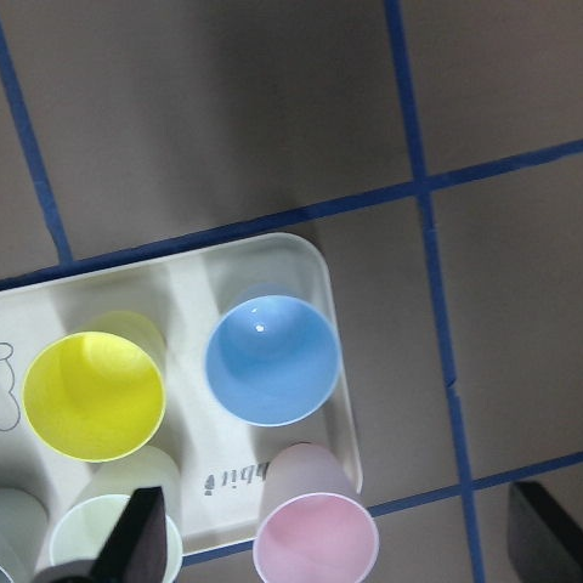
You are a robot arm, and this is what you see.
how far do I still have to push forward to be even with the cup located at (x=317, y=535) 186 mm
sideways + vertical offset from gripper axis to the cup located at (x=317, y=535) right 4 mm and down 118 mm
